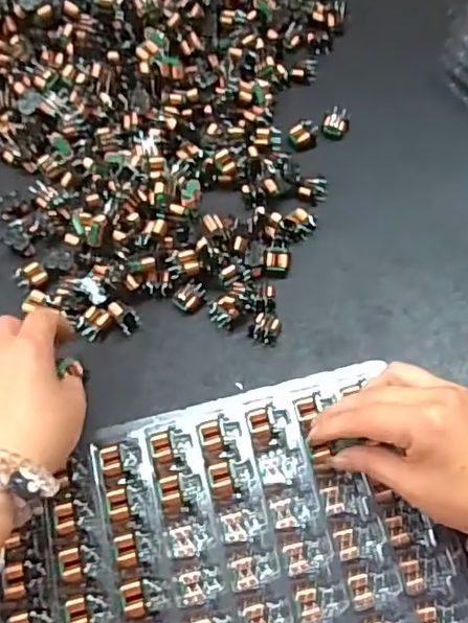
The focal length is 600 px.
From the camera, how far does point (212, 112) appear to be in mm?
523

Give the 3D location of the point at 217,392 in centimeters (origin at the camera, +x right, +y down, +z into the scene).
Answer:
(-1.2, 5.8, 41.8)

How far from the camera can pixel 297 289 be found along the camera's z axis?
45.9cm

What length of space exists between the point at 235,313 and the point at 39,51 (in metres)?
0.286

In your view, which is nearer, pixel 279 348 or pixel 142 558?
pixel 142 558

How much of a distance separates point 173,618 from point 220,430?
0.114 m

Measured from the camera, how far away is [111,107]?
20.64 inches

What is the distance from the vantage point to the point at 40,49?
0.533 m

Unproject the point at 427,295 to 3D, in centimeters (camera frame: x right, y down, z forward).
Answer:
(14.7, -1.2, 45.1)

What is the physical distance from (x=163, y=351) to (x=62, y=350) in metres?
0.071

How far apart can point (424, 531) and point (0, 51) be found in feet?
1.661

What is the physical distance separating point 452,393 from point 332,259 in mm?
180

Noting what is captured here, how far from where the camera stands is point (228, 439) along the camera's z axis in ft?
1.230

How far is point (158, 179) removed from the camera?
18.64 inches

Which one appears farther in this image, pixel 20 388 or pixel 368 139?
pixel 368 139

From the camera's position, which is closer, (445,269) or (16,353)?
(16,353)

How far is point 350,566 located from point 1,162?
0.427m

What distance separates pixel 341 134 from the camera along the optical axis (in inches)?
20.93

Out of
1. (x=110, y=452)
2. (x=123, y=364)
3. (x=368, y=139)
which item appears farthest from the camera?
(x=368, y=139)

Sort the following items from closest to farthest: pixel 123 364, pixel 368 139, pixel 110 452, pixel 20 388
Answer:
pixel 20 388, pixel 110 452, pixel 123 364, pixel 368 139

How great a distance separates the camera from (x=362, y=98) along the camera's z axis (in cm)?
57.6

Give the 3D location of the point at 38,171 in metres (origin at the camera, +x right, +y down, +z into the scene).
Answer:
(-0.160, -0.113, 0.520)

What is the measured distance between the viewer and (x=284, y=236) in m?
0.470
